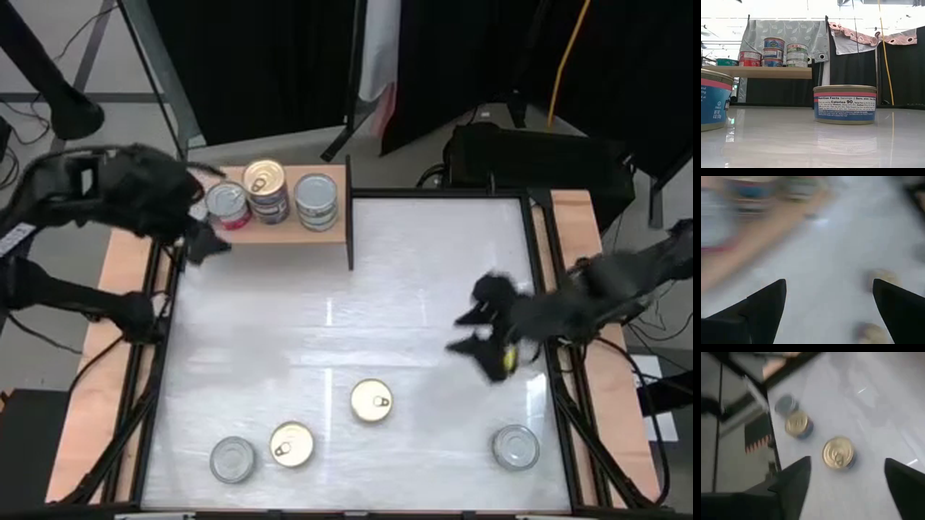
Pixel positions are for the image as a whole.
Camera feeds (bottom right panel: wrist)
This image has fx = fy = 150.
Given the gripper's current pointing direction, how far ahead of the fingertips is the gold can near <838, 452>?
Measured along the approach axis, the fingertips are short of the gold can near <838, 452> by 0.257 m.
